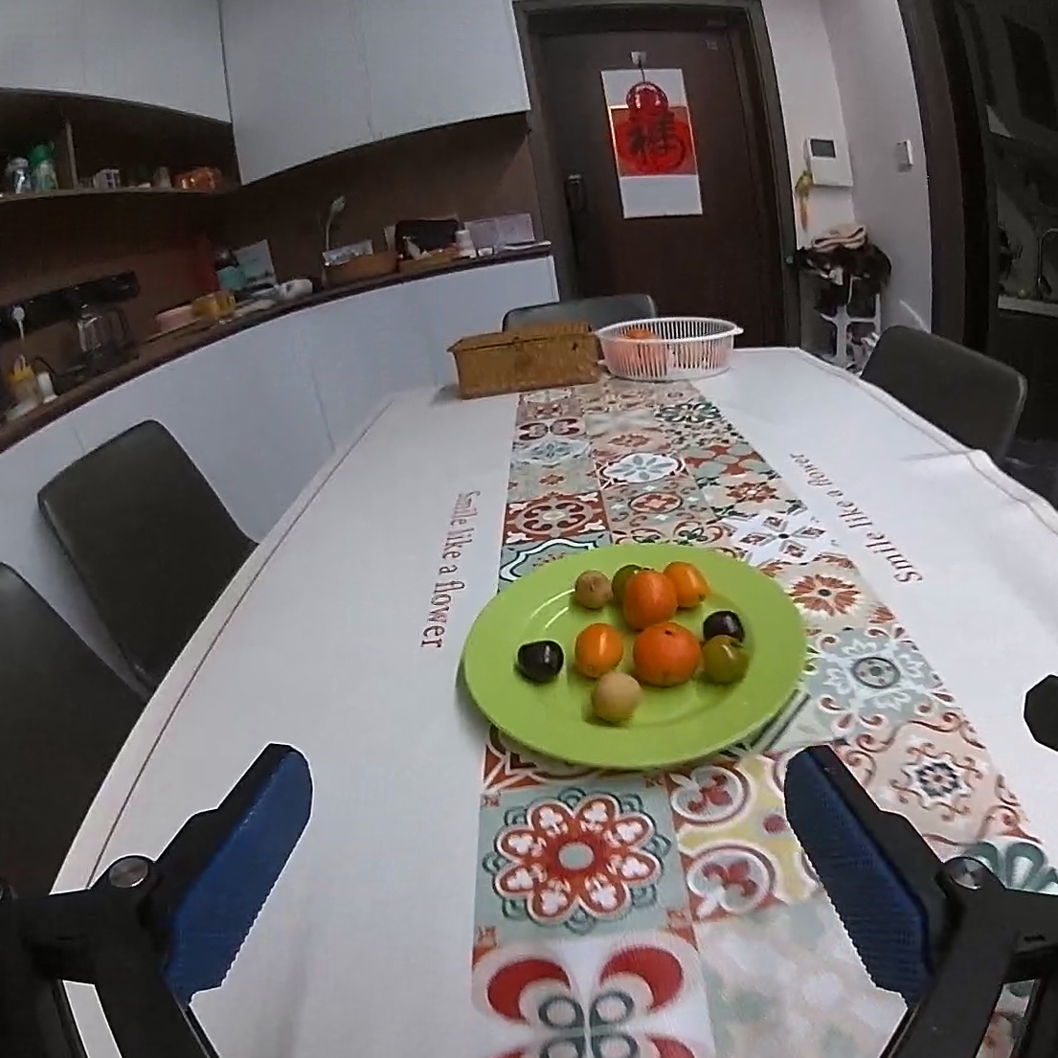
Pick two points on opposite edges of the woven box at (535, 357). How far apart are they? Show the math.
Actual size ≈ 25.5 cm
Opposite edges: (455, 368), (598, 349)
Size in pixels = √((598 − 455)² + (368 − 349)²) = 144 px
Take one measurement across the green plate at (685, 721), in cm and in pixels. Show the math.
Actual size ≈ 21.4 cm
Opposite edges: (462, 656), (803, 656)
Size in pixels = 803 − 462 = 341 px
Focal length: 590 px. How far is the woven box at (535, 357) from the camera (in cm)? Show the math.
Distance = focal length × actual size ÷ size in pixels = 590 × 25.5 ÷ 144 = 104.5 cm
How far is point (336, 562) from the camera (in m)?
0.562
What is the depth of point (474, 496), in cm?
64.8
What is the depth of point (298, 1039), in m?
0.189
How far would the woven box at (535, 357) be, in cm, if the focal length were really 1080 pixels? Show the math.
Distance = focal length × actual size ÷ size in pixels = 1080 × 25.5 ÷ 144 = 191.2 cm
